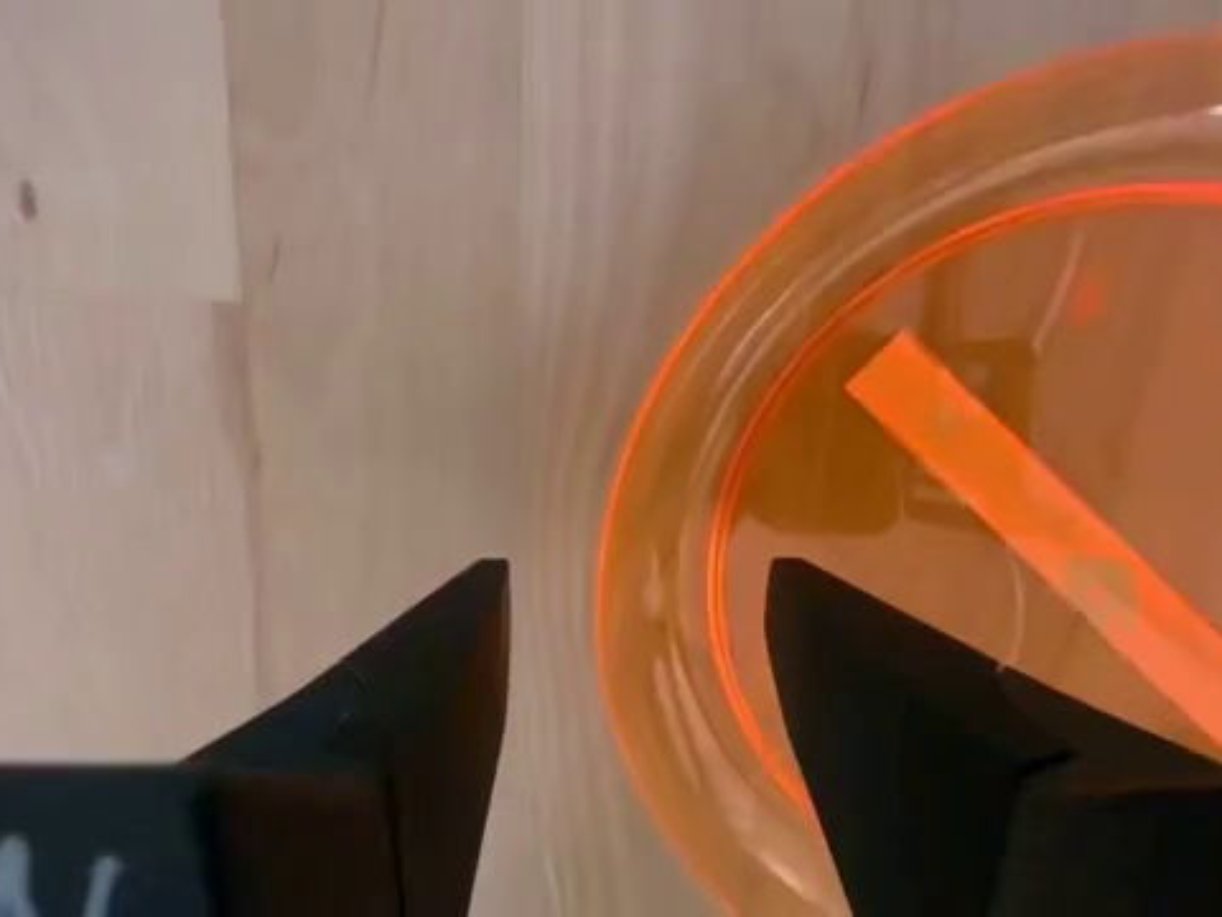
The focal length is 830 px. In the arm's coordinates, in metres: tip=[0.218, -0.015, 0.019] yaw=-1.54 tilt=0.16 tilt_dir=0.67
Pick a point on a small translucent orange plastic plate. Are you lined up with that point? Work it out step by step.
Small translucent orange plastic plate: pixel (1169, 383)
Where the gripper would land: (643, 542)
Error right in the image ~ 0.078 m
Error up in the image ~ 0.028 m
Image right, in the arm's axes = (cos(yaw), sin(yaw)) = (cos(-1.54), sin(-1.54)) = (0.031, -1.000)
Image up, in the arm's axes = (-sin(yaw), cos(yaw)) = (1.000, 0.031)
Move = error right * image right + error up * image up = 0.078 * (0.031, -1.000) + 0.028 * (1.000, 0.031) = (0.030, -0.077) m
Target = tip + move = (0.218, -0.015) + (0.030, -0.077) = (0.248, -0.092) m
Distance to move = sqrt(0.030**2 + (-0.077)**2) = 0.083 m
Lined up (within 0.02 m)? 0.083 >= 0.02, so no
